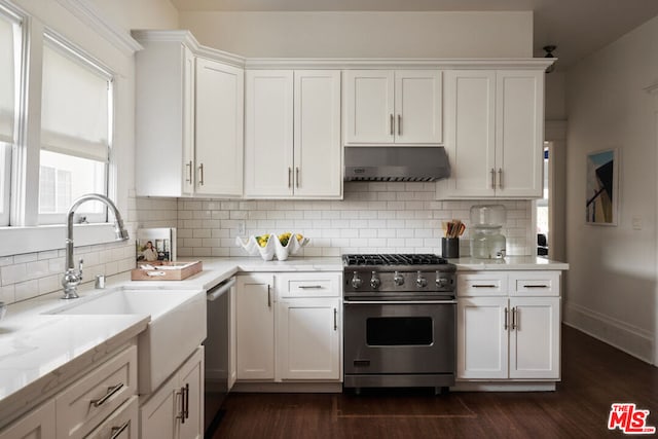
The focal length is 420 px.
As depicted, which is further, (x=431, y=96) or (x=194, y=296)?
(x=431, y=96)

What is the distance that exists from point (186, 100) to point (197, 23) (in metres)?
1.11

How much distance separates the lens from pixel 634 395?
2955mm

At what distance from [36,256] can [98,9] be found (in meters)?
1.32

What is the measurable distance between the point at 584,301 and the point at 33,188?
5.05 m

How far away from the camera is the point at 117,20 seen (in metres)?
2.57

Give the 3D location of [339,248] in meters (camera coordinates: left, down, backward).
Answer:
(-0.09, 0.24, -3.56)

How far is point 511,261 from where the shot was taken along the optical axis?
309 cm

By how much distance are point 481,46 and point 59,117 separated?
3.13 m

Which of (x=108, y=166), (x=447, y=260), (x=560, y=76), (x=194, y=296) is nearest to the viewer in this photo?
(x=194, y=296)

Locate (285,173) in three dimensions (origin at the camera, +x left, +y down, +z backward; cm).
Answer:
(33, -35, -319)

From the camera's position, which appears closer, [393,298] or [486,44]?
[393,298]

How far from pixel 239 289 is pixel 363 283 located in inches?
33.7

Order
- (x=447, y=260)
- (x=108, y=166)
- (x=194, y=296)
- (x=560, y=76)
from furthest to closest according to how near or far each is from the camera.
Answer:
1. (x=560, y=76)
2. (x=447, y=260)
3. (x=108, y=166)
4. (x=194, y=296)

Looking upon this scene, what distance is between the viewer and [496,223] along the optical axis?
3.50 metres

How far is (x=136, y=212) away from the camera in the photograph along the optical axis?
2.83m

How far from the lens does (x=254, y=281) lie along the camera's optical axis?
9.54 feet

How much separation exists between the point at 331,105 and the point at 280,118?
15.8 inches

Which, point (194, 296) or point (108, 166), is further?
point (108, 166)

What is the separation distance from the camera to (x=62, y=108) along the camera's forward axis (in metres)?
2.09

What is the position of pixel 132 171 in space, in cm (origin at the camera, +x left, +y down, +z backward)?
(130, -32, -279)

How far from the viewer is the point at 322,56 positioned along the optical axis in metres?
3.54

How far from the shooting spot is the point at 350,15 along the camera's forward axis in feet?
11.6
